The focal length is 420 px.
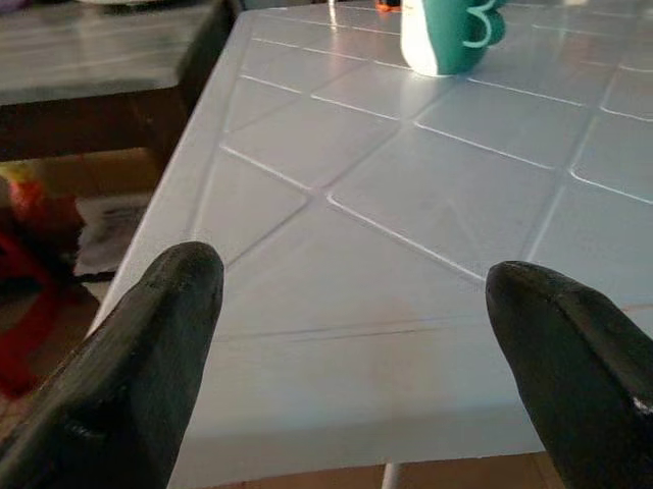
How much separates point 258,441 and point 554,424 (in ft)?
0.279

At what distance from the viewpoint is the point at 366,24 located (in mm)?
533

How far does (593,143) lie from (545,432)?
23.6cm

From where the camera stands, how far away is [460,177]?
231 millimetres

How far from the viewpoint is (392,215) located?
0.206 metres

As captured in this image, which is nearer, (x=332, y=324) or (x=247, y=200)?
(x=332, y=324)

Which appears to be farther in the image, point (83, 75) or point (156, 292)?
point (83, 75)

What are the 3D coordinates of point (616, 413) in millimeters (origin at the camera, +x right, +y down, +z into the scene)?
(43, 25, 61)

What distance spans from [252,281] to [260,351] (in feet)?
0.121

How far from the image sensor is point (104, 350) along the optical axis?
0.203ft

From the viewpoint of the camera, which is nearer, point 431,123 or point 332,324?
point 332,324

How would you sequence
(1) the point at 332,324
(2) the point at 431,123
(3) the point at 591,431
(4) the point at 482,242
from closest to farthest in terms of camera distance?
(3) the point at 591,431 → (1) the point at 332,324 → (4) the point at 482,242 → (2) the point at 431,123

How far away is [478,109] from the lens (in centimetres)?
30.1

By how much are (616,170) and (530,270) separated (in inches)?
7.29

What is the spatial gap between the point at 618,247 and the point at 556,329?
0.137 meters

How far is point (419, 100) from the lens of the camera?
0.322 metres

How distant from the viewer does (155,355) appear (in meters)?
0.065

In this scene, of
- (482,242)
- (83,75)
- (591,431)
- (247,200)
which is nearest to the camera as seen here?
(591,431)

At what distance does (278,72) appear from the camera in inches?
15.73

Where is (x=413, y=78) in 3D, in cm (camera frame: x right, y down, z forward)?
(7.5, -14.5, 36.0)

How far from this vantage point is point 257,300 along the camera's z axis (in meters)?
0.167

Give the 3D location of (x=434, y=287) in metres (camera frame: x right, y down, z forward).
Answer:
(0.043, 0.017, 0.167)

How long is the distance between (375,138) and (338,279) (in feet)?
0.444
